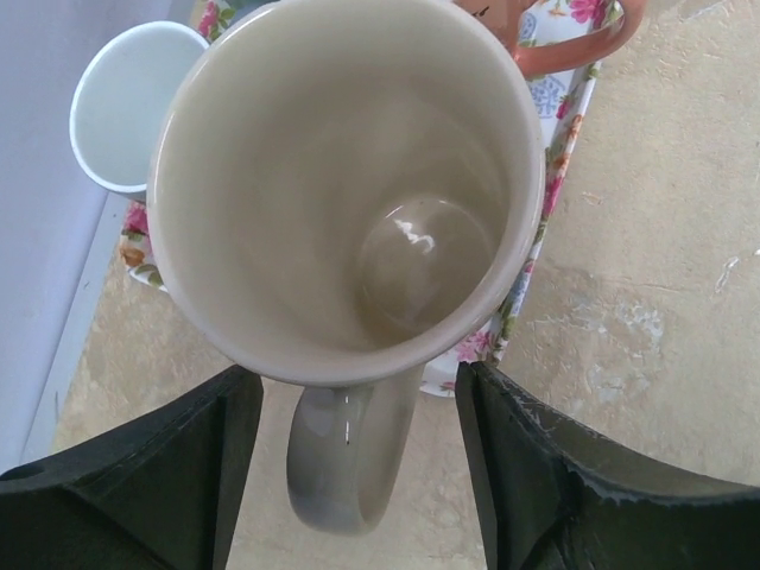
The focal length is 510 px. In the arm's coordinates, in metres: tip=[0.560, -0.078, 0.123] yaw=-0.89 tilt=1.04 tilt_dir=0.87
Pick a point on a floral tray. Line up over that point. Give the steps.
Floral tray: at (556, 26)
Spot straight below the gripper: (360, 376)
Gap right in the picture: about 0.066 m
Gap up in the picture: about 0.168 m
Picture right, in the arm's axes = (cos(yaw), sin(yaw)) = (cos(-0.89), sin(-0.89)) = (0.629, -0.777)
Picture up, in the arm's axes = (-sin(yaw), cos(yaw)) = (0.777, 0.629)
Move = gap right * picture right + gap up * picture up = 0.066 * (0.629, -0.777) + 0.168 * (0.777, 0.629) = (0.172, 0.054) m
New position = tip + move = (0.560, -0.078) + (0.172, 0.054) = (0.732, -0.024) m
Length of the move = sqrt(0.172^2 + 0.054^2) = 0.180 m
Lined up already (within 0.02 m)? 0.180 >= 0.02, so no
